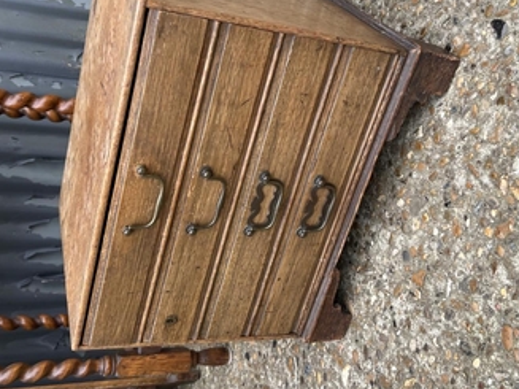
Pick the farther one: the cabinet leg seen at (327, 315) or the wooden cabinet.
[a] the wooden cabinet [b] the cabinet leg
b
